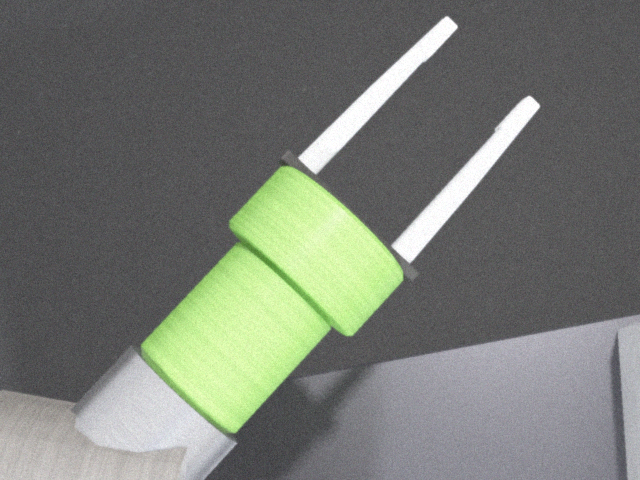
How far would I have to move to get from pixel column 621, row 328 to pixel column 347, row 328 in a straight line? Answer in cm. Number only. 30.9
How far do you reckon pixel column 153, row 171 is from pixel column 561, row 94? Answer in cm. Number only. 57.5
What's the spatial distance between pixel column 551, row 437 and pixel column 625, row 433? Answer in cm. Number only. 5.0
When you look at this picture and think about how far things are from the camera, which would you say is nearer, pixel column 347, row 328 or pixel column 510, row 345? pixel column 347, row 328
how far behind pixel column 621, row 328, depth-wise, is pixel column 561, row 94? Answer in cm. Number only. 75.8
